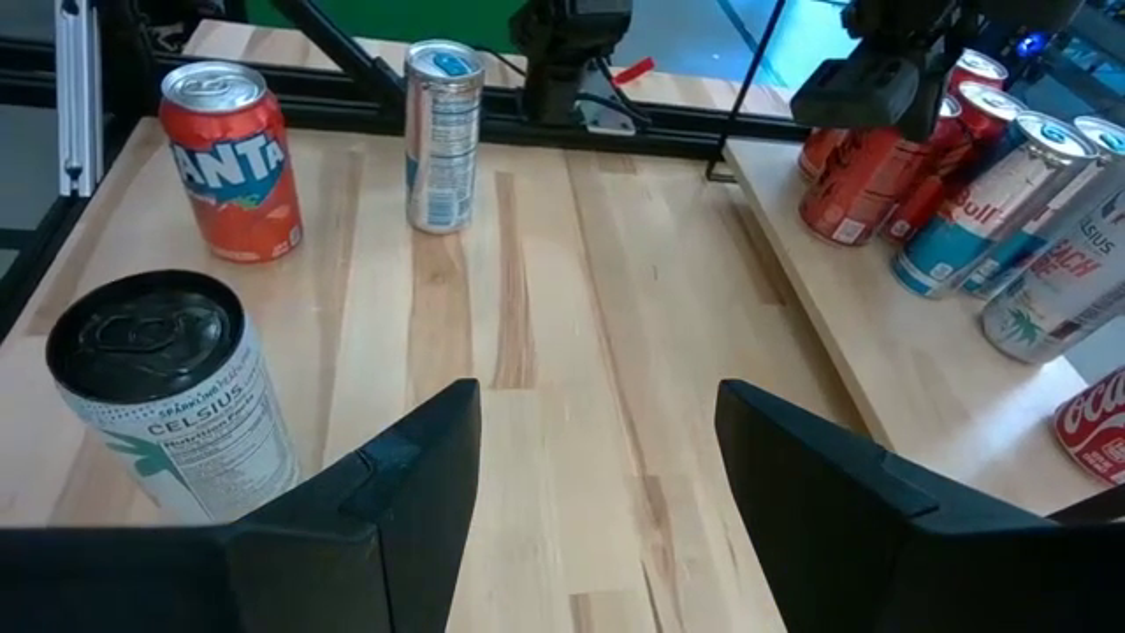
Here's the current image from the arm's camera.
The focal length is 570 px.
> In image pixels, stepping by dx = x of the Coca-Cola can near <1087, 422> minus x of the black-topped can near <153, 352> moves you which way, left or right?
right
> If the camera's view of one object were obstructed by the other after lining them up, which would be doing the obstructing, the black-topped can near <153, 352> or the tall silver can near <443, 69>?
the black-topped can
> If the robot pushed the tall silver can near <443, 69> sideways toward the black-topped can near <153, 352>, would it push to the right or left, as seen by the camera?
left
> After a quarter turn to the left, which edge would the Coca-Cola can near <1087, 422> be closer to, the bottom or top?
top
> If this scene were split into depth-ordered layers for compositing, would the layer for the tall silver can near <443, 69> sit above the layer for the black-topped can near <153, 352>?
no
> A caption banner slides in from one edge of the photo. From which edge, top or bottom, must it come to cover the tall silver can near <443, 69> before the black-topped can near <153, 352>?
top
